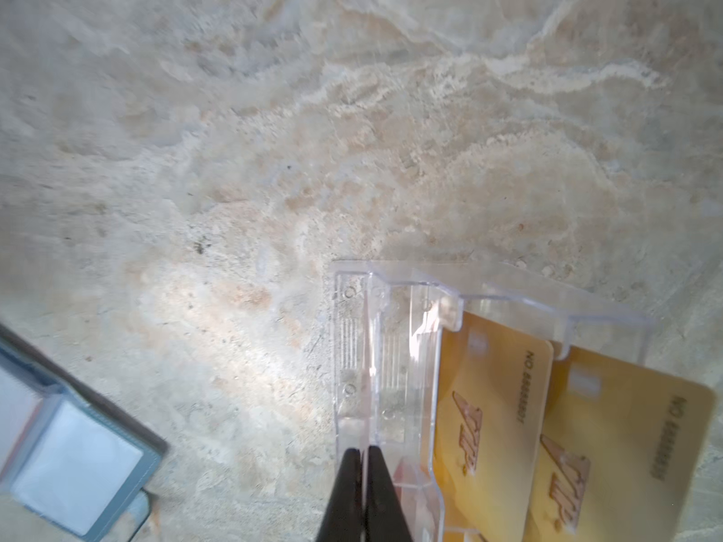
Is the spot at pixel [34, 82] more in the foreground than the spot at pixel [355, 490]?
No.
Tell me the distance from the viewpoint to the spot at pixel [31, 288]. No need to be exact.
189 mm.
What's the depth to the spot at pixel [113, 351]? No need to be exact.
195 mm.
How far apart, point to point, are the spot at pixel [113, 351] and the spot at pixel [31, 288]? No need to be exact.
60 mm.
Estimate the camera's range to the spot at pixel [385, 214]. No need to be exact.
180 mm.
